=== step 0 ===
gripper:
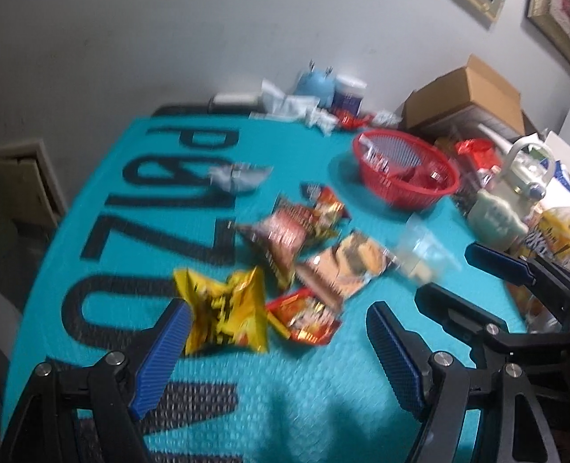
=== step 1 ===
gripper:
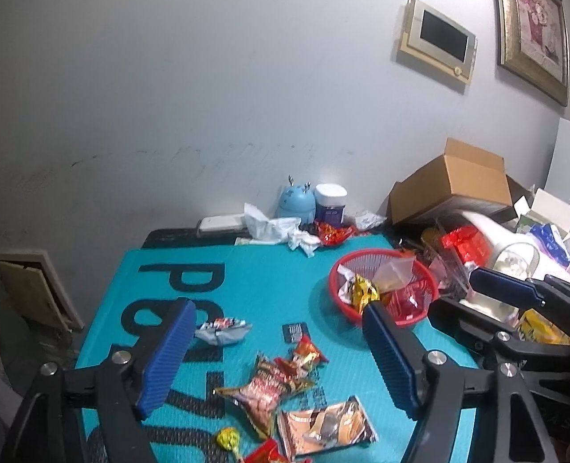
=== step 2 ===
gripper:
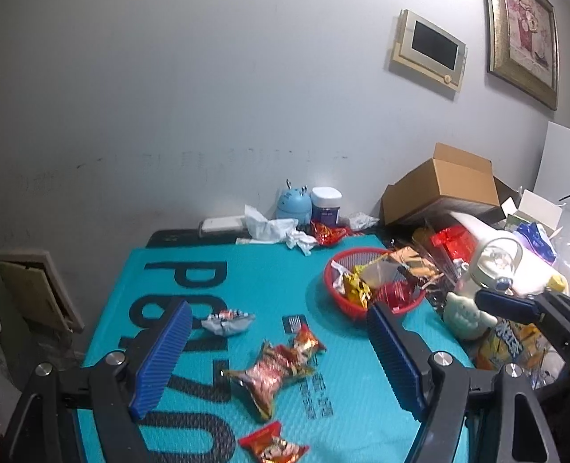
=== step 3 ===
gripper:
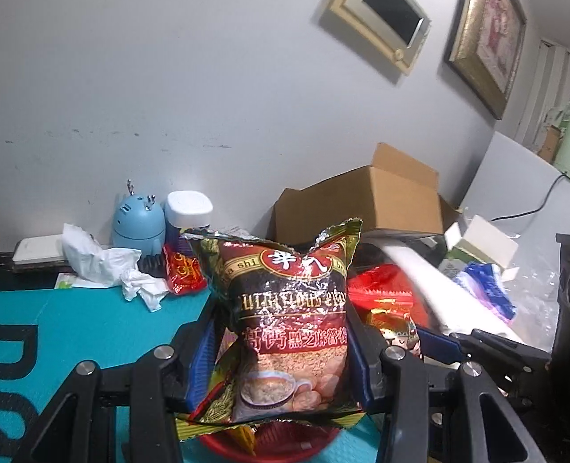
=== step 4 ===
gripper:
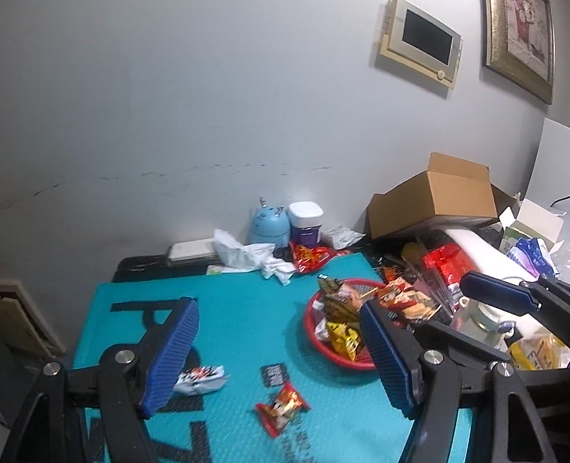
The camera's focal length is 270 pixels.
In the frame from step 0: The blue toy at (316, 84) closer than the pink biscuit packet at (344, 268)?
no

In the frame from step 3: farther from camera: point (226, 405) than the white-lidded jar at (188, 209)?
no

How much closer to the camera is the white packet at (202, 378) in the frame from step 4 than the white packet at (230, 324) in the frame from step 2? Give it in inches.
2.3 inches

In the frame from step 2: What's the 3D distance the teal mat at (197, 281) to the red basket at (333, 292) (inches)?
approximately 9.9 inches

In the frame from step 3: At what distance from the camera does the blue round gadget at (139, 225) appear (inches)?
approximately 13.2 inches

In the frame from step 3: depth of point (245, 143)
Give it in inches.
approximately 16.7 inches

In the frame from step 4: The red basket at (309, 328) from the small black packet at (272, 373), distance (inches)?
approximately 3.4 inches

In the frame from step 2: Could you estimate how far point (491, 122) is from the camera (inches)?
approximately 25.5 inches

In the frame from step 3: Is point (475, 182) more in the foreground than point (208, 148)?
no

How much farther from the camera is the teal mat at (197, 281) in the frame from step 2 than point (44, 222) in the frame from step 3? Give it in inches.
7.1 inches

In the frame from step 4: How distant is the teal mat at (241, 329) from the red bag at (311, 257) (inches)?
approximately 8.1 inches

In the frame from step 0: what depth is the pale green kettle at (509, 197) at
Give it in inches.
approximately 11.6 inches

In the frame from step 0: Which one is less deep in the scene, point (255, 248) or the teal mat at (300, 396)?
the teal mat at (300, 396)

